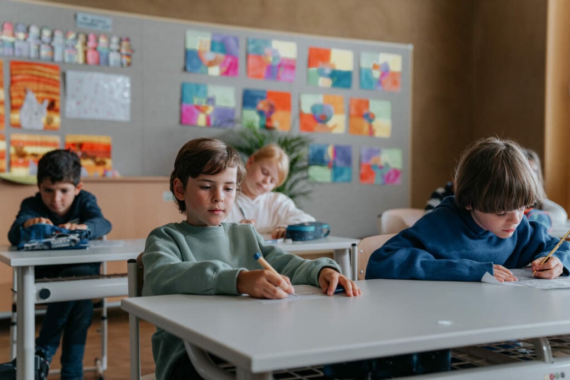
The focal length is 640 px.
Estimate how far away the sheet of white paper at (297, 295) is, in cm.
123.8
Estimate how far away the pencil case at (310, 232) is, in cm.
264.8
